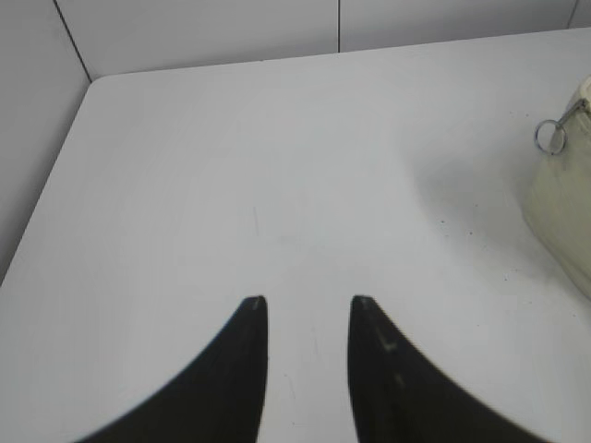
Operator: How far left or right of the fingertips is the bag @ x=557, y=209?
[1] left: 8.7 inches [2] right: 8.7 inches
Robot: 2
Operator: What's the approach-axis offset to the bag from the fingertips?
[1] 17.7 inches [2] 10.6 inches
Robot: 2
